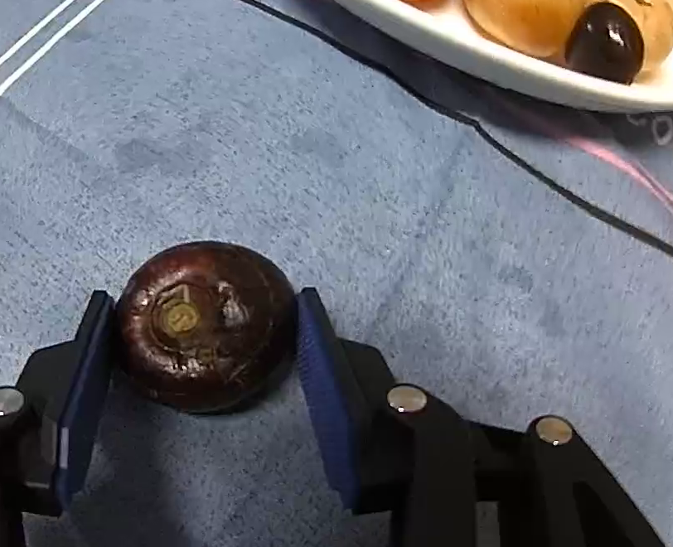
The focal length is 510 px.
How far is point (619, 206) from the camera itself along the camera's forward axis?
149 mm

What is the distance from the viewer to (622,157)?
15.6 centimetres

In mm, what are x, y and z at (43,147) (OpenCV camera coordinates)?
(-94, -39, 141)

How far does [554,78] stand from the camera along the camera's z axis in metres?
0.128

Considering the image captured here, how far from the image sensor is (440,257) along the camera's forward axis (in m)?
0.142

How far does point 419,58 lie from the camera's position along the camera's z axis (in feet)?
0.546

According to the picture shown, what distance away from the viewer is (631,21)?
0.444 feet

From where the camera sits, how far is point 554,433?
0.263 feet

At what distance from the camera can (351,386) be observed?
0.294 feet

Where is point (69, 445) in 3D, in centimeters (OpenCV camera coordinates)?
(-3.9, 2.9, 6.9)

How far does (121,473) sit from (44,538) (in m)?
0.027

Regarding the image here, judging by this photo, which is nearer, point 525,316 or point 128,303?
point 128,303

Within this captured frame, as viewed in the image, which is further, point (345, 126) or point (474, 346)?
point (345, 126)

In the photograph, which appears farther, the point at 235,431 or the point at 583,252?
the point at 583,252

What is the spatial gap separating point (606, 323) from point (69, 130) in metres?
0.179

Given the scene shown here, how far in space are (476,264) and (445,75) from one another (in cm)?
6.8

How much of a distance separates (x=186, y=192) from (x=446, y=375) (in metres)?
0.088

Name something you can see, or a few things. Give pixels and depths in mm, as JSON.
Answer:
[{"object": "worktop", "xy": [215, 130], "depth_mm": 149}, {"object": "serving dish", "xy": [488, 47], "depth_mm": 127}]
